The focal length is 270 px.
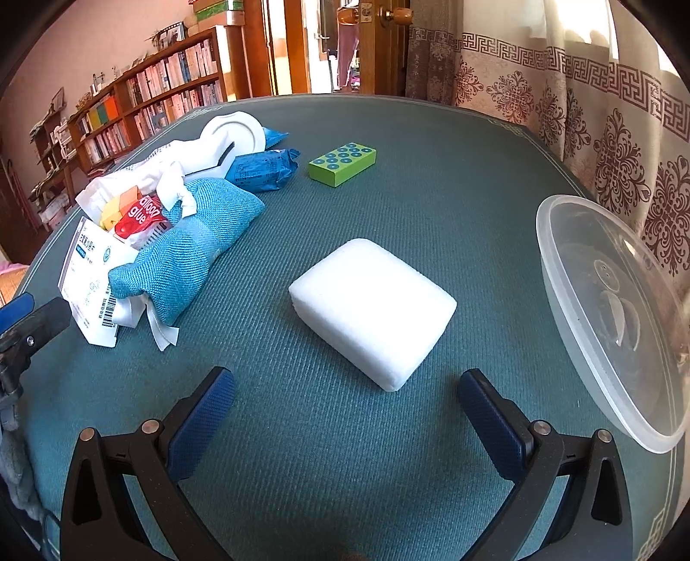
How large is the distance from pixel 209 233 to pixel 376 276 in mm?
98

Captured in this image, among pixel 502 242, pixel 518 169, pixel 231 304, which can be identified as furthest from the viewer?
pixel 518 169

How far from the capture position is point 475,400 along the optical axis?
9.0 cm

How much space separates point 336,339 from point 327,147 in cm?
23.4

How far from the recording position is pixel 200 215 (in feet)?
0.44

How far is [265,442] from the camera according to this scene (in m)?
0.10

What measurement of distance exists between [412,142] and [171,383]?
0.33 meters

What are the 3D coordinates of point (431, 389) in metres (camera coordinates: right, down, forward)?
(0.039, 0.044, 0.111)

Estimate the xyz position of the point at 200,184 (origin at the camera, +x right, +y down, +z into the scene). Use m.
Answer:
(-0.090, -0.067, 0.138)

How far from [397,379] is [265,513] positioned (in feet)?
0.26

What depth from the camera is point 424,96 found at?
66.6cm

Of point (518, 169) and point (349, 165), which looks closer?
point (349, 165)

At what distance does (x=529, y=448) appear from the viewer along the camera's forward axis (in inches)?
2.09

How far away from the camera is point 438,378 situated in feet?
0.38

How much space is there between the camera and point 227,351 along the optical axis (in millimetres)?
121

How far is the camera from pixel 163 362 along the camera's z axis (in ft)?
0.38

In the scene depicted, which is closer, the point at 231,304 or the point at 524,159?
the point at 231,304

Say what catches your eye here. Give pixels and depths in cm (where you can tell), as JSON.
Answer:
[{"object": "table", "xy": [453, 181], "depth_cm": 22.1}, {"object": "sponge", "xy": [372, 312], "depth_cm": 10.1}, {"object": "green block", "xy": [342, 163], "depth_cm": 20.0}, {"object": "clear bowl", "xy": [612, 319]}]
